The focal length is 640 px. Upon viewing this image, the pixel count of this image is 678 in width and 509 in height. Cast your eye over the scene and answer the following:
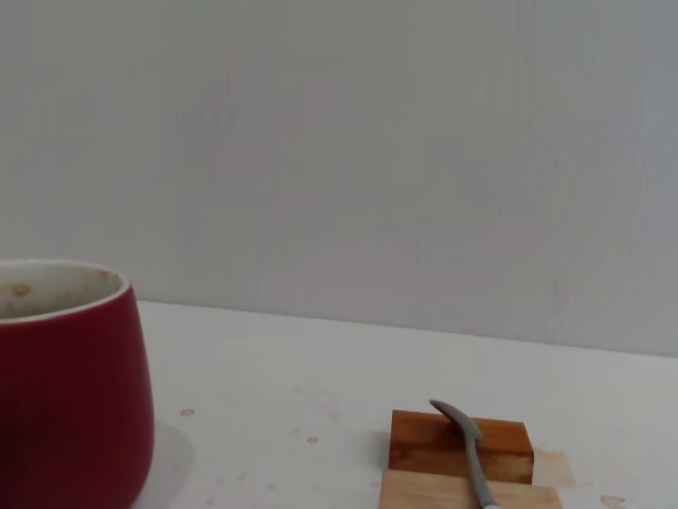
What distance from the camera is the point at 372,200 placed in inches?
16.97

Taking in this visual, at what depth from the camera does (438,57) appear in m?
0.40

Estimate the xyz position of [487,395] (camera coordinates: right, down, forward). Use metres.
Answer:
(0.079, 0.078, 0.361)

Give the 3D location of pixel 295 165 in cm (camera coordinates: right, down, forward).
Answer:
(-3.5, -6.1, 43.2)

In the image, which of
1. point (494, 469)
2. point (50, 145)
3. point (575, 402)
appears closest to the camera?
point (494, 469)

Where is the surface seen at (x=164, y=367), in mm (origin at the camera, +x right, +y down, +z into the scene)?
(-105, 65, 374)

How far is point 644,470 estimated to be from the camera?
29.5 centimetres

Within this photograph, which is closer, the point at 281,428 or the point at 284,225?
the point at 281,428

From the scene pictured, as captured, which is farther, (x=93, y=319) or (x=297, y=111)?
(x=297, y=111)

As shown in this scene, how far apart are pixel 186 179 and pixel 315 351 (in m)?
0.15

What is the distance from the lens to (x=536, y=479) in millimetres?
283

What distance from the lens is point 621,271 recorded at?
0.42m

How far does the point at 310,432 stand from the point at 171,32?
27.1cm

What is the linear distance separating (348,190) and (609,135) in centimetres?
16.6

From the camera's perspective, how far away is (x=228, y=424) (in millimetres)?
314

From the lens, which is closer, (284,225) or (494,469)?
(494,469)

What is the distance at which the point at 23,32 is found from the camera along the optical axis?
434 mm

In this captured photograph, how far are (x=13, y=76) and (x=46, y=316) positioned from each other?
31.8 centimetres

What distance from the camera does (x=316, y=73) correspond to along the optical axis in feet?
1.35

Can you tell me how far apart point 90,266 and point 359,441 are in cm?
14.5

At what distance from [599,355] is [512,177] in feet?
0.43

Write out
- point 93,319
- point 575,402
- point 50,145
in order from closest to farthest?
point 93,319
point 575,402
point 50,145

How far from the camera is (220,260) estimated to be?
46.3 cm
